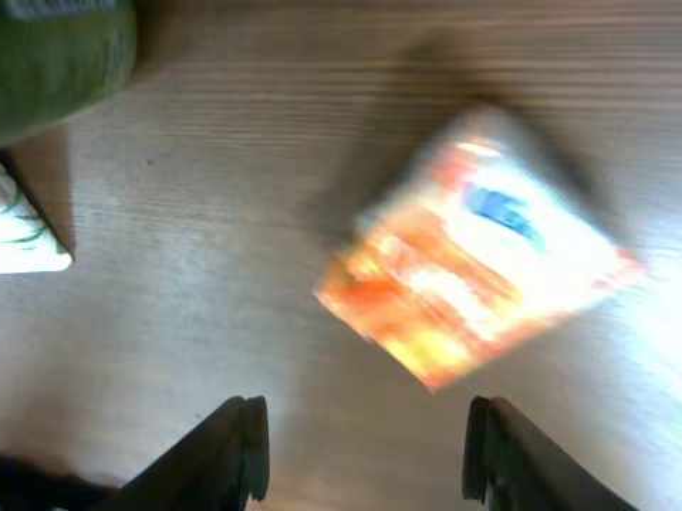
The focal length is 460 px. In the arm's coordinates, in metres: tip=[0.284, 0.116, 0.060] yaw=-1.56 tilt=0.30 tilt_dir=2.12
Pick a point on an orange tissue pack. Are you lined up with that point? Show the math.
Orange tissue pack: pixel (479, 260)
Going straight down, the gripper lands at: (399, 300)
Offset right in the picture ≈ 0.019 m
Offset up in the picture ≈ 0.017 m
Picture right, in the arm's axes = (cos(yaw), sin(yaw)) = (cos(-1.56), sin(-1.56)) = (0.011, -1.000)
Picture up, in the arm's axes = (-sin(yaw), cos(yaw)) = (1.000, 0.011)
Move = offset right × picture right + offset up × picture up = 0.019 × (0.011, -1.000) + 0.017 × (1.000, 0.011) = (0.017, -0.019) m
New position = tip + move = (0.284, 0.116) + (0.017, -0.019) = (0.301, 0.097) m
Distance to move = √(0.017² + (-0.019)²) = 0.025 m
Lined up (within 0.02 m)? 0.025 ≥ 0.02, so no
